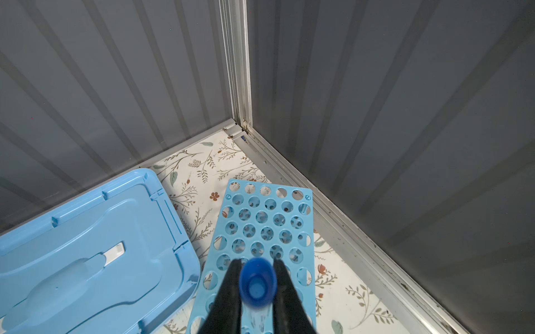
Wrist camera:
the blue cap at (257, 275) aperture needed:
0.6 inches
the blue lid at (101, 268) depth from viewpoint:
10.5 inches
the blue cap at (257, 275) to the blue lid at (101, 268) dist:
12.1 inches
